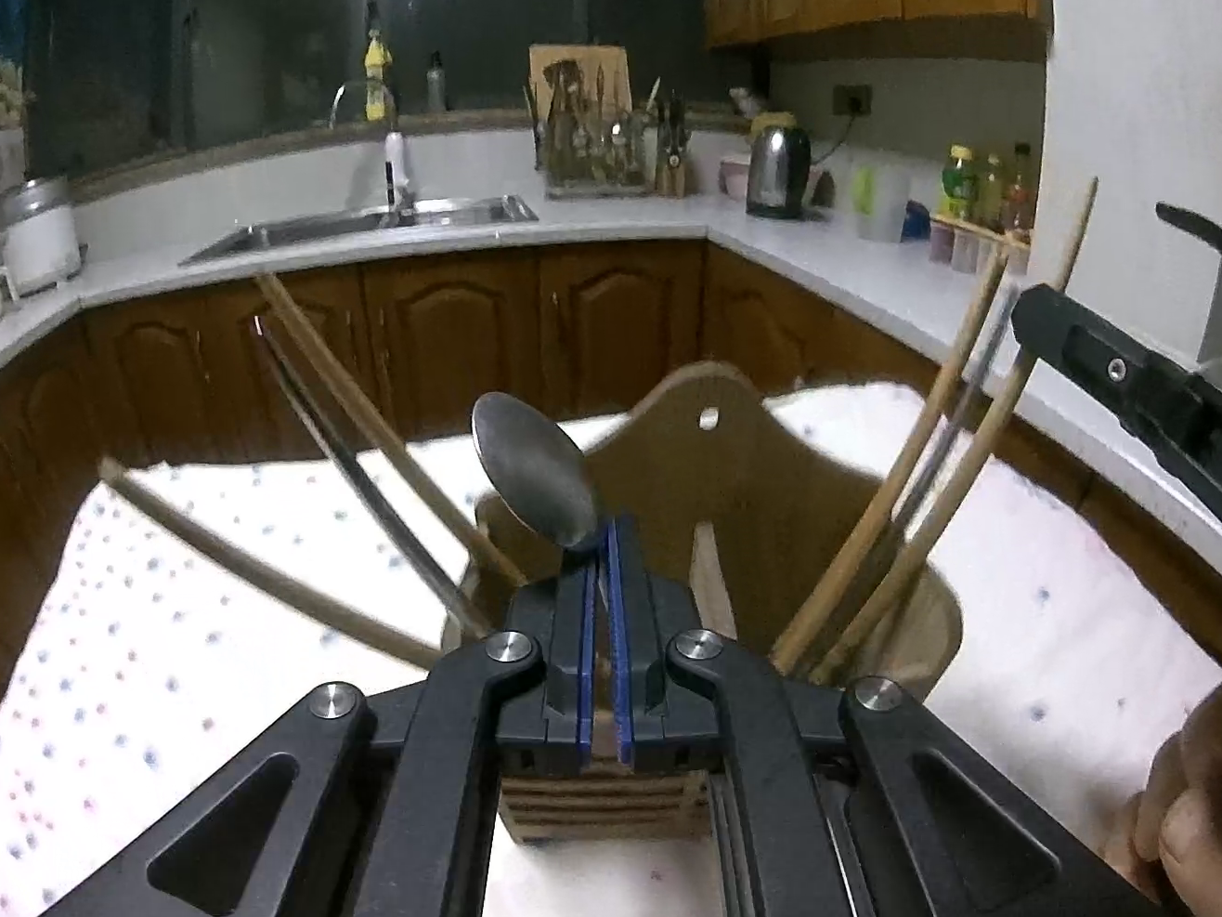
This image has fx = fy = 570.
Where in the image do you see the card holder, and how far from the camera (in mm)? not in frame
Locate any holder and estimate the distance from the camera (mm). 787,495, 177 mm
